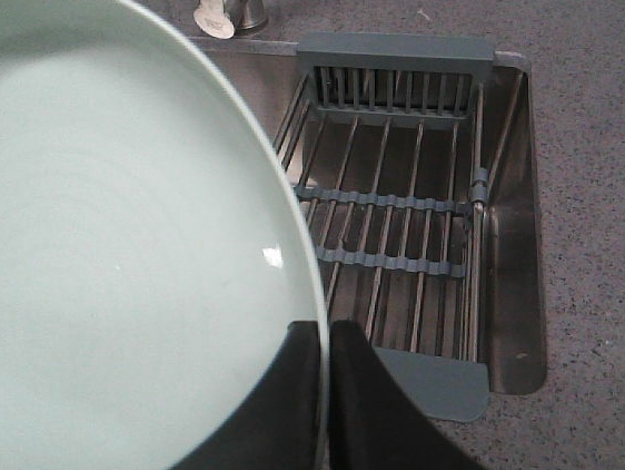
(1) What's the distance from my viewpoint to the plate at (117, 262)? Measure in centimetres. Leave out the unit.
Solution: 16.7
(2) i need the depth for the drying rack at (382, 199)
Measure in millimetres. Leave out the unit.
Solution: 477
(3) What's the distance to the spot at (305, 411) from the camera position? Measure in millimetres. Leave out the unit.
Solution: 82
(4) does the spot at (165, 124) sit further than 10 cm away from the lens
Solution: Yes
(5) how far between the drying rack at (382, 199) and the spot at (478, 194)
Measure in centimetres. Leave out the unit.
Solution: 9.1
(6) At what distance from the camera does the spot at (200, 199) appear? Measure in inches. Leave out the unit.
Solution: 6.3
